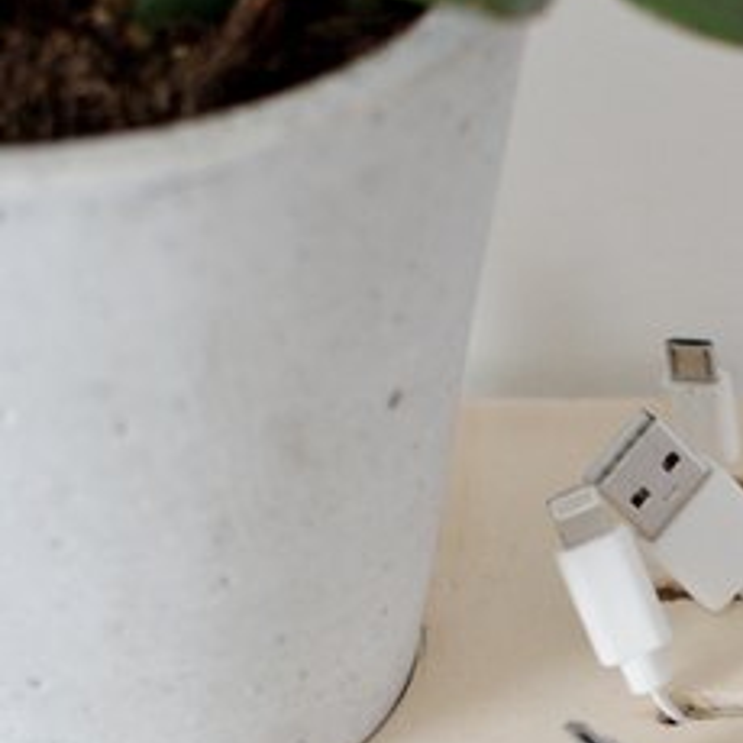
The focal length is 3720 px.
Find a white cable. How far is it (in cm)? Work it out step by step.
Location: (615, 596)
Opposite edges: (566, 492), (673, 718)
Size in the image = √((673 - 566)² + (718 - 492)²) = 250 px
Actual size ≈ 3.2 cm
Depth = focal length × actual size / size in the image = 3720 × 3.2 / 250 = 47.6 cm
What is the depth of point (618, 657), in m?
0.474
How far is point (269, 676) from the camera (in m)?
0.443
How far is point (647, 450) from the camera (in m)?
0.490
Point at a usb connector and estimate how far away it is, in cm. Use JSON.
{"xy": [686, 512], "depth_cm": 48.8}
